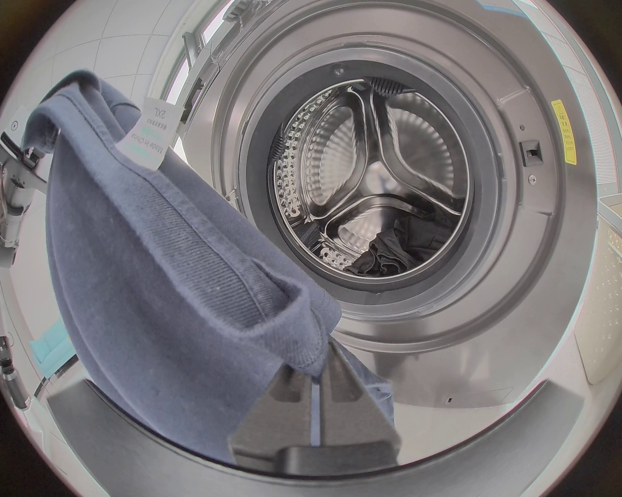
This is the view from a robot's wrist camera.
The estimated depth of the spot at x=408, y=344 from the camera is nineteen centimetres.
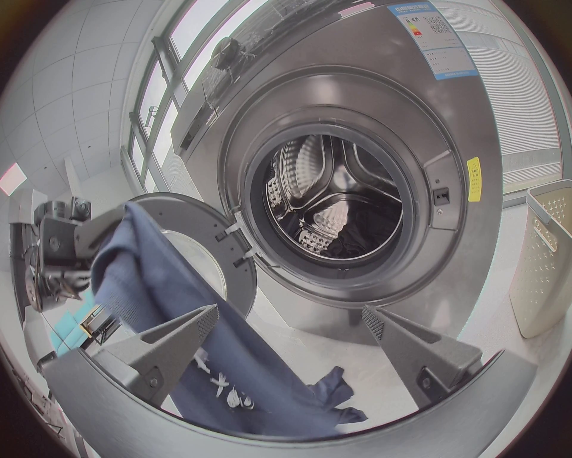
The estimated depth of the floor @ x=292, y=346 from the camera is fifty-one centimetres.
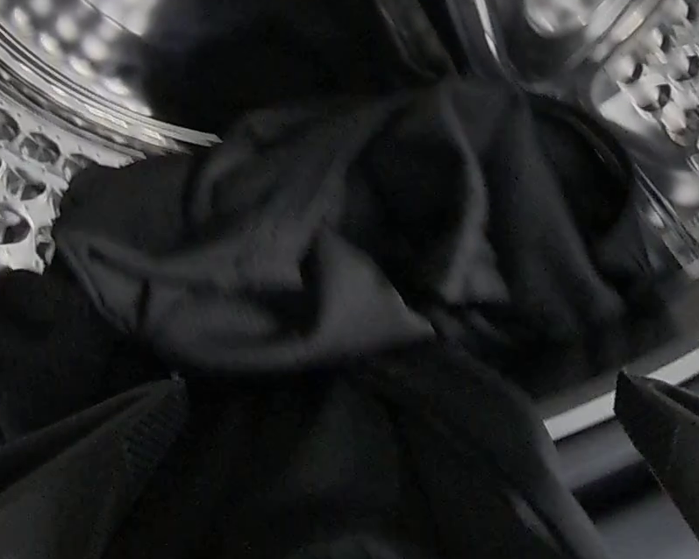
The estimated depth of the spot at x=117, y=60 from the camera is twenty-four centimetres.
